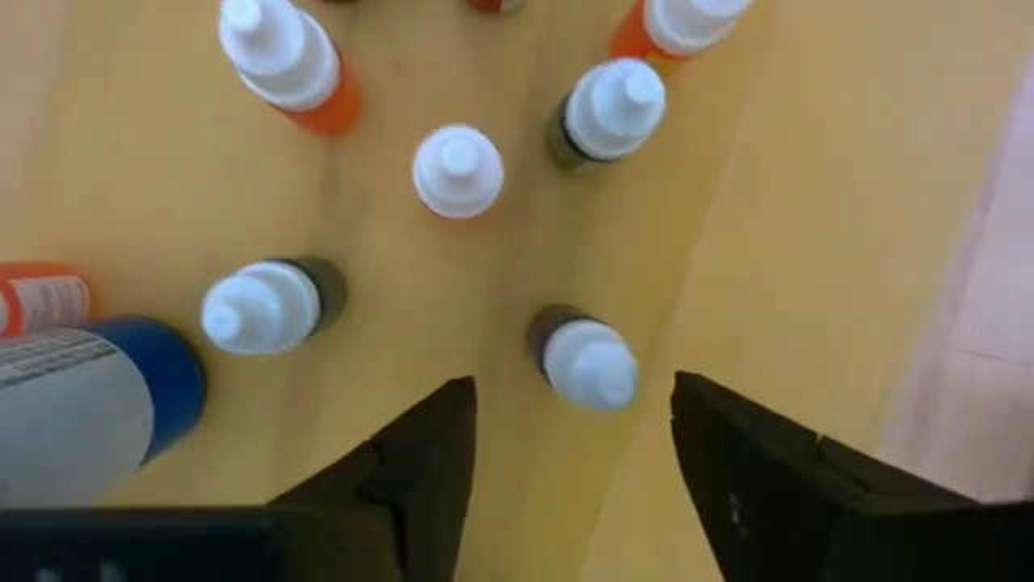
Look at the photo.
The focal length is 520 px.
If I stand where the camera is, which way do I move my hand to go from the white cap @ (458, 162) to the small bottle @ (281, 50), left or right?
Left.
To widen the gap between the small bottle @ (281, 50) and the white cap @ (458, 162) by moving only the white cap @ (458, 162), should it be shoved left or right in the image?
Right.
